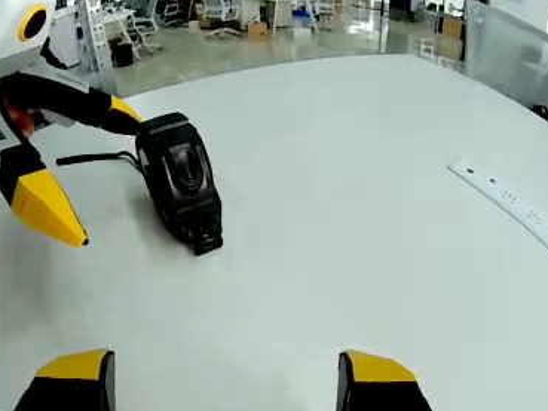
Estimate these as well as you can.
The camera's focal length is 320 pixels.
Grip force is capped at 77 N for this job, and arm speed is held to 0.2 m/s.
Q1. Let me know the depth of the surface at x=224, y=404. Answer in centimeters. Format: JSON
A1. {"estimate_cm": 14.1}

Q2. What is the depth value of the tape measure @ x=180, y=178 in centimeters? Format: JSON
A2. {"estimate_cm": 22.0}

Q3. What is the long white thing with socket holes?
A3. It is a power strip.

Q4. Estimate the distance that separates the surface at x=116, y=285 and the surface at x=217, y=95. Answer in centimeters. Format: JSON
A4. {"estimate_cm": 38.5}

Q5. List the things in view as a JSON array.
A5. ["black handheld object with a strap", "white power strip", "white table", "robot gripper with yellow tips", "yellow-tipped gripper fingers", "office chairs"]

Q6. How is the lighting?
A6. Bright, with a washed-out tabletop

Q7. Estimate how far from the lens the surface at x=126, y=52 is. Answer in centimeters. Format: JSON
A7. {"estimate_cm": 323.9}

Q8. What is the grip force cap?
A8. The grip force is capped at 77 N.

